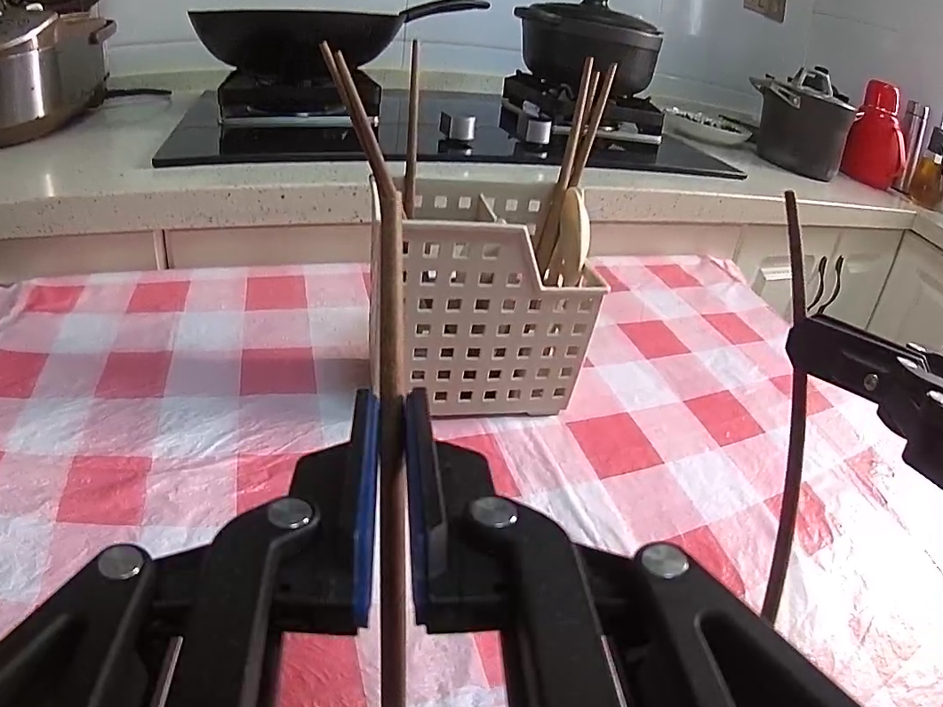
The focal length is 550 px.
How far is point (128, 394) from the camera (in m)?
0.366
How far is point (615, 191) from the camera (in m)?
0.565
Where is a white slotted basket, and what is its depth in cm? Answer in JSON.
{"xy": [495, 339], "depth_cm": 33.9}
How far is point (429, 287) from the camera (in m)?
0.317
